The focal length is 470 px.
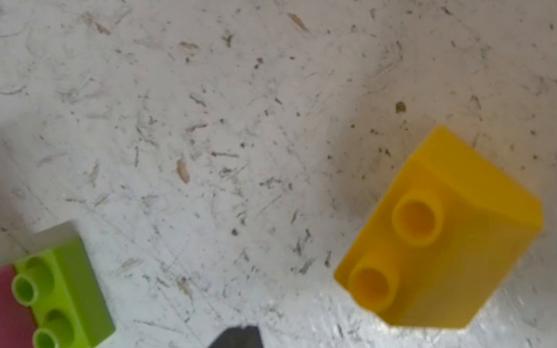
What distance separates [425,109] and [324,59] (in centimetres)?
3.0

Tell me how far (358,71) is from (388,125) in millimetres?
16

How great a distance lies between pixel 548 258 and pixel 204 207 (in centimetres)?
9.9

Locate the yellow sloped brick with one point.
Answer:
(443, 237)

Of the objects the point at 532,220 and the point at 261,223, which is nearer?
the point at 532,220

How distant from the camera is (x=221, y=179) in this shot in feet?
0.490

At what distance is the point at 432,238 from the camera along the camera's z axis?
89 millimetres

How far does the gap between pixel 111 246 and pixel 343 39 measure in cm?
10.0

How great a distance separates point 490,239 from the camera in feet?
0.313

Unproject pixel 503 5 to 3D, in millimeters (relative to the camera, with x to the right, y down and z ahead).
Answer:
(53, -37, 100)

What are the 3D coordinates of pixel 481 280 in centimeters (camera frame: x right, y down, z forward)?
(4.6, 2.3, 10.3)

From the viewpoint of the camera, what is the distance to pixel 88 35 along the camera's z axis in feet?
0.519

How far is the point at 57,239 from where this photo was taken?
18.4cm

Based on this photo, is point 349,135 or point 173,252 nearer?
point 349,135

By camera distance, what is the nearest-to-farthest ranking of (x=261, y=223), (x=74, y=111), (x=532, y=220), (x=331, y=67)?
(x=532, y=220)
(x=331, y=67)
(x=261, y=223)
(x=74, y=111)

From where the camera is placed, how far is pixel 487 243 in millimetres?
96

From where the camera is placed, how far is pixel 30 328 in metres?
0.176

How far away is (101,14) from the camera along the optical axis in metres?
0.154
